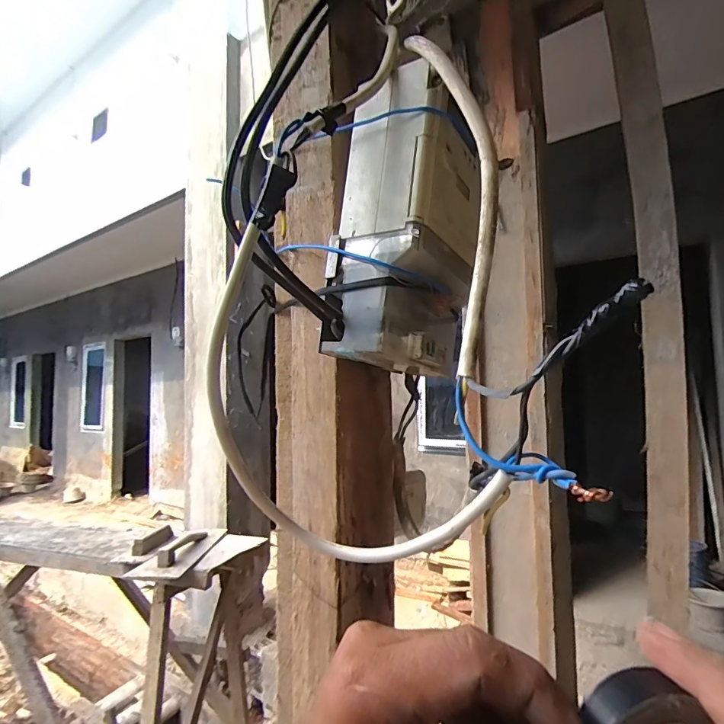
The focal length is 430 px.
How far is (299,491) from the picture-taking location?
1.210 ft

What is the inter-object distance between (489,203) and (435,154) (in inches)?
3.10

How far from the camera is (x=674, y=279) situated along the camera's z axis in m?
1.41

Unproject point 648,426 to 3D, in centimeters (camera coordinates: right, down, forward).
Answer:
(97.4, 21.9, 145.7)

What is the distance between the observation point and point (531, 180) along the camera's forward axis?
1475 millimetres

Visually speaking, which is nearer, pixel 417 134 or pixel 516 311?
pixel 417 134

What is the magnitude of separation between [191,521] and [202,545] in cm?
117.6

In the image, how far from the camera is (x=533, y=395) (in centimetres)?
144.1

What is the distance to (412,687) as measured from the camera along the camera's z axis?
0.15m

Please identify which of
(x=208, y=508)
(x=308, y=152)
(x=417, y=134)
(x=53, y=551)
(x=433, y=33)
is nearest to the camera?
(x=417, y=134)

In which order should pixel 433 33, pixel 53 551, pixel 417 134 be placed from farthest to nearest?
1. pixel 433 33
2. pixel 53 551
3. pixel 417 134

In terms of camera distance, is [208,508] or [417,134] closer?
[417,134]

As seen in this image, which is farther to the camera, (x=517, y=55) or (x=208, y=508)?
(x=208, y=508)

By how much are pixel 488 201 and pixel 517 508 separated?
4.688 ft

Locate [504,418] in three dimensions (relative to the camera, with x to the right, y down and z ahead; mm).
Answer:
(505, 198, 1517)

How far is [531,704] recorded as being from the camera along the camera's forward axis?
14.8 cm

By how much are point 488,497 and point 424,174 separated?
0.735ft

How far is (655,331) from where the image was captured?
4.708 feet

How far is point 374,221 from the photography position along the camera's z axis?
0.33 m

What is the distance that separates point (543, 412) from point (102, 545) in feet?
5.32

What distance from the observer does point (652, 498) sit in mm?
1429

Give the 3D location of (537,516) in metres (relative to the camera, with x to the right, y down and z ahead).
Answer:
(0.579, 0.508, 1.414)

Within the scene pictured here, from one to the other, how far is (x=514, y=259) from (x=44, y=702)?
2.05 m
